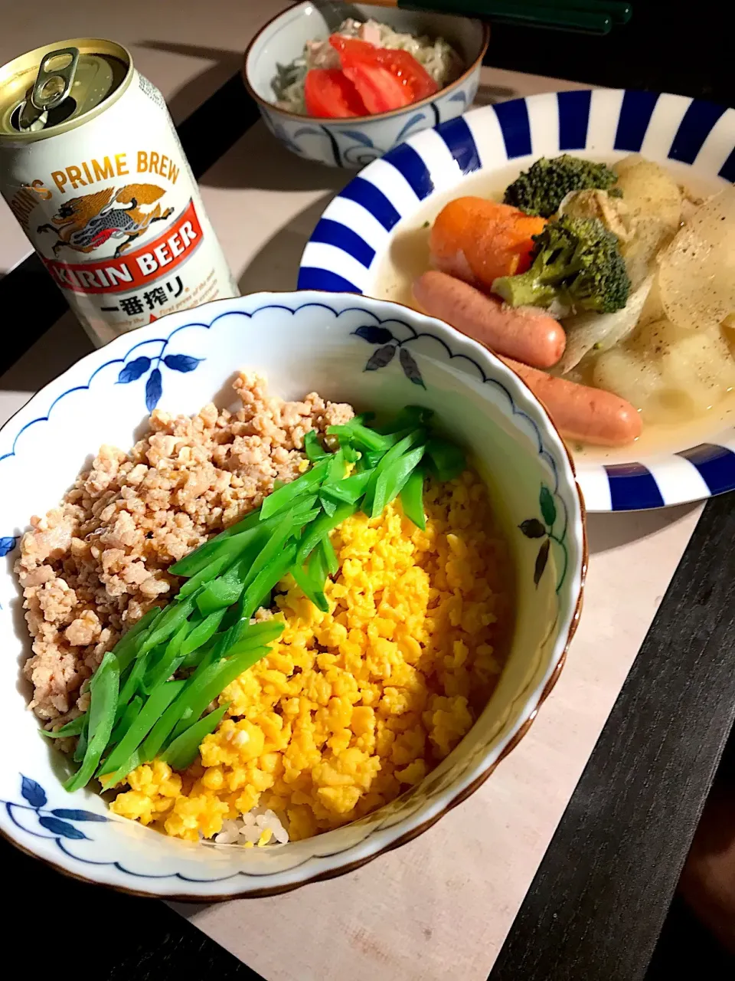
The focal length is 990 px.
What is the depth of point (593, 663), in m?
0.327
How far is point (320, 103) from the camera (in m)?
0.457
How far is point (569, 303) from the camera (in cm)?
39.8
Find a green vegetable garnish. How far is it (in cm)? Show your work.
Location: (239, 592)
Opposite edges: (69, 785), (427, 409)
Span in pixels = sqrt((427 - 69)^2 + (785 - 409)^2) = 519 px
Real span ≈ 15.3 cm
Depth = focal length * real span / span in pixels = 990 * 15.3 / 519 = 29.2 cm
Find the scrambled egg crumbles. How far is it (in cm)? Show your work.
Location: (355, 677)
Opposite edges: (190, 839), (499, 536)
Span in pixels = sqrt((499 - 190)^2 + (839 - 536)^2) = 433 px
Real span ≈ 12.5 cm
Depth = focal length * real span / span in pixels = 990 * 12.5 / 433 = 28.6 cm
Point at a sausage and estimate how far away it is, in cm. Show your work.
Location: (492, 319)
Opposite edges: (413, 283), (563, 352)
Span in pixels = sqrt((563 - 413)^2 + (352 - 283)^2) = 165 px
Real span ≈ 6.5 cm
Depth = focal length * real span / span in pixels = 990 * 6.5 / 165 = 39.0 cm
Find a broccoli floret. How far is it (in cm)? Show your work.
Location: (571, 269)
Opposite edges: (493, 283), (622, 259)
Span in pixels = sqrt((622 - 493)^2 + (283 - 259)^2) = 131 px
Real span ≈ 5.2 cm
Depth = focal length * real span / span in pixels = 990 * 5.2 / 131 = 39.3 cm
